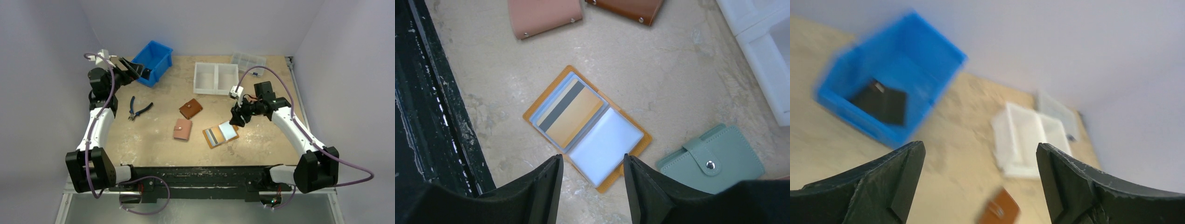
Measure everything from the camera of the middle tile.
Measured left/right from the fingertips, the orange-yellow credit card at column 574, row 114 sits 1 inch to the left.
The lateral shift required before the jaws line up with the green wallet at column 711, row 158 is 5 inches to the right.
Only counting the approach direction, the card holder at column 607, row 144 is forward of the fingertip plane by 3 inches.
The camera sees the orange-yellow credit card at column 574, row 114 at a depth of 11 inches.
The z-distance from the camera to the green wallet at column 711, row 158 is 9 inches.
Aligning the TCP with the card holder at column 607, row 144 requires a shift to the right.
